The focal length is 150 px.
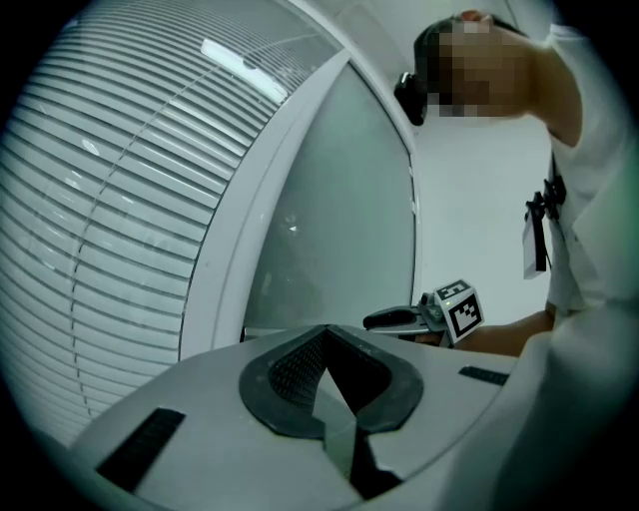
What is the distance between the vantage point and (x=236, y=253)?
6.39 inches

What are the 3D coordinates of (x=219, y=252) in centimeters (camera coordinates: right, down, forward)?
(-11.2, -0.3, 14.9)

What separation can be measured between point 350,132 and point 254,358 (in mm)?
617

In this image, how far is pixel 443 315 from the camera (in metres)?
0.184

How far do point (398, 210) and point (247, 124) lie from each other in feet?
2.371

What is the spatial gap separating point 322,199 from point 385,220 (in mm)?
352

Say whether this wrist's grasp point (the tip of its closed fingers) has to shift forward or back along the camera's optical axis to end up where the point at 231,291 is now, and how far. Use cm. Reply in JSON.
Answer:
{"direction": "forward", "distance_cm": 4.7}

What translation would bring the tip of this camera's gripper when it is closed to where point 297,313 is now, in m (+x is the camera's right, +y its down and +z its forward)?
(-0.053, 0.060, 0.166)

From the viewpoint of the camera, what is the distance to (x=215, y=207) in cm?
15.3

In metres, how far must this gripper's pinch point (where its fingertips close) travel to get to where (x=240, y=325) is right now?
0.129

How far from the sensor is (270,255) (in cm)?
24.0

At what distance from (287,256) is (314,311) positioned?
0.132 m

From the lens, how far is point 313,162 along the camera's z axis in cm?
31.2

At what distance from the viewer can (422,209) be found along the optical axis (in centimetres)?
94.3

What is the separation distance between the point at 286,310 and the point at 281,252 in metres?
0.107

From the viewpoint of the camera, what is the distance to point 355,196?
0.426m

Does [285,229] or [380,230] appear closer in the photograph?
[285,229]

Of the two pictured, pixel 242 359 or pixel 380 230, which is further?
pixel 380 230

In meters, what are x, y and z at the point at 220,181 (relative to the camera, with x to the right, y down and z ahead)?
(-0.124, -0.091, 0.155)

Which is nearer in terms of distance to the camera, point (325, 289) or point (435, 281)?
point (325, 289)

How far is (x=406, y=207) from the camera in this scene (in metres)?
0.792

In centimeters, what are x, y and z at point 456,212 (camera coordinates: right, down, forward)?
(98.3, -30.9, 84.9)

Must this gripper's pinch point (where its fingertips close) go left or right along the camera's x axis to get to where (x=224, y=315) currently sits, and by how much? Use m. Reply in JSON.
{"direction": "left", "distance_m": 0.119}

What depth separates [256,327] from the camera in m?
0.219

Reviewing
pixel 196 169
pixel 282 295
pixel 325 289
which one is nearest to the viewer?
pixel 196 169

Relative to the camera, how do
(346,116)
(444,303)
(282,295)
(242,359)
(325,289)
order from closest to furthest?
1. (242,359)
2. (444,303)
3. (282,295)
4. (325,289)
5. (346,116)

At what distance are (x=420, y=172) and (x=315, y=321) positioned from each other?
1447 millimetres
